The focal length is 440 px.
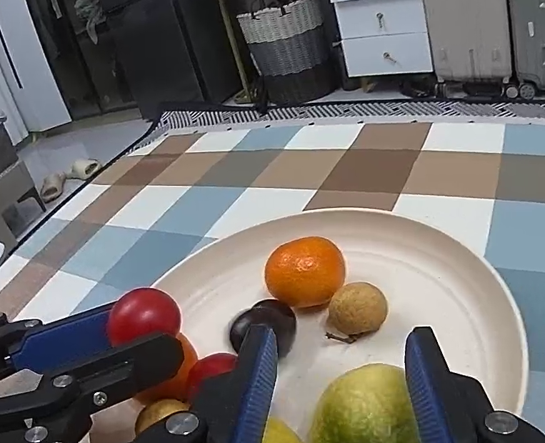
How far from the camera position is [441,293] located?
221 mm

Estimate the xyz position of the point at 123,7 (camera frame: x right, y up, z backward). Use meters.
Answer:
(-0.874, 1.185, -2.156)

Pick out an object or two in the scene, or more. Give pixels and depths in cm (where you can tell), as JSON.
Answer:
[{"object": "mandarin", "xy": [306, 274], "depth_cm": 23.4}, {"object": "brown longan", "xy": [358, 307], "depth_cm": 21.3}, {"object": "plate", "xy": [448, 296], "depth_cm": 21.7}, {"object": "dark plum", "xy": [264, 325]}]

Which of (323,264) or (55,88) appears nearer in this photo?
(323,264)

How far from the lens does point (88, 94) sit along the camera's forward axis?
2.951 m

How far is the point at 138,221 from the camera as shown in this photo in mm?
441

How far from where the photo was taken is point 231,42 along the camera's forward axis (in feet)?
7.120

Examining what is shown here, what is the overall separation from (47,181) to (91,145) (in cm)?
65.0

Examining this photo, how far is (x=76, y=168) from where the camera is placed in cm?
221.4

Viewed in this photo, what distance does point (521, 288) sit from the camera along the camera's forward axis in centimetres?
21.7

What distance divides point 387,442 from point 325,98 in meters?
2.083

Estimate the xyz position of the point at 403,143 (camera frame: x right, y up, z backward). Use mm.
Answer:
(123, 75, -397)

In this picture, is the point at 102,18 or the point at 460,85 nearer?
the point at 460,85

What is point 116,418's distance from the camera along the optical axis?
235mm

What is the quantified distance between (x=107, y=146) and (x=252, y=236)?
2521 mm

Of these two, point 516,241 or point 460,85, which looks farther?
point 460,85

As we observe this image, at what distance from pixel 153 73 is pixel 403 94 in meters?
1.395

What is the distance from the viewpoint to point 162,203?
460mm
